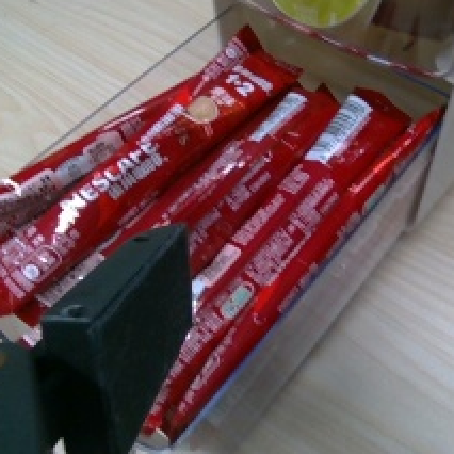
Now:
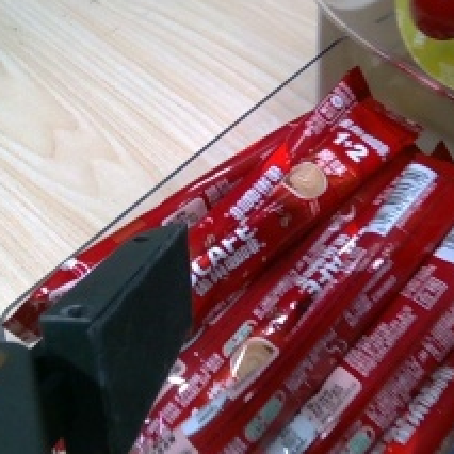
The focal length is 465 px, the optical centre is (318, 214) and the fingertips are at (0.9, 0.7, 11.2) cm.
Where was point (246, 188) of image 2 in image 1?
[154, 121]
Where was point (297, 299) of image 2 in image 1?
[194, 198]
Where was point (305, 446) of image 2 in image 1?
[197, 299]
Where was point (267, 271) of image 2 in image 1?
[173, 184]
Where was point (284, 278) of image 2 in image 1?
[188, 189]
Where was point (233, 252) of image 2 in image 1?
[139, 163]
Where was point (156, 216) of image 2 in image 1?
[78, 146]
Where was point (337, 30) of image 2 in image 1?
out of view
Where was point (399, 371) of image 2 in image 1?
[272, 240]
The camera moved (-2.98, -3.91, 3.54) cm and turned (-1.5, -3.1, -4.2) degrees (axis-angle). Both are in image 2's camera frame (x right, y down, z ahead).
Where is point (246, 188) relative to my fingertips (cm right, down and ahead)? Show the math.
Match in image 1: (154, 121)
Lens distortion: small
With the camera's turn undone = (154, 121) rotated by (1.5, 3.1, 4.2) degrees = (188, 99)
Parallax in y = 99 − 188 = -89 px
Pixels from centre = 99 − 214 = -115 px
Depth = (focal length × move down − pixels from centre × move ahead) ÷ parallax = (465 × (-3.91) − (-115) × 3.54) ÷ (-89) = (-1818.15 − (-407.1)) ÷ (-89) = -1411.05 ÷ (-89) = 15.9 cm
Right of the camera = (x − centre x) × depth ÷ focal length = (246 − 318) × 15.9 ÷ 465 = -2.5 cm
Down from the camera = (y − centre y) × depth ÷ focal length = (188 − 214) × 15.9 ÷ 465 = -0.9 cm
From the fingertips = (right, down, depth) − fingertips = (-2.5, -0.9, 15.9) − (0.9, 0.7, 11.2) = (-3.4, -1.6, 4.7) cm
Is that point where the fingertips would close? no
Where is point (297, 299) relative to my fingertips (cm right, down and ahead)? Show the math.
Match in image 1: (194, 198)
Lens distortion: small
With the camera's turn undone = (194, 198) rotated by (1.5, 3.1, 4.2) degrees = (222, 178)
Parallax in y = 178 − 299 = -121 px
Pixels from centre = 178 − 214 = -36 px
Depth = (focal length × move down − pixels from centre × move ahead) ÷ parallax = (465 × (-3.91) − (-36) × 3.54) ÷ (-121) = (-1818.15 − (-127.44)) ÷ (-121) = -1690.71 ÷ (-121) = 14.0 cm
Right of the camera = (x − centre x) × depth ÷ focal length = (297 − 318) × 14.0 ÷ 465 = -0.6 cm
Down from the camera = (y − centre y) × depth ÷ focal length = (299 − 214) × 14.0 ÷ 465 = 2.6 cm
From the fingertips = (right, down, depth) − fingertips = (-0.6, 2.6, 14.0) − (0.9, 0.7, 11.2) = (-1.5, 1.9, 2.8) cm
Is that point where the fingertips would close? no
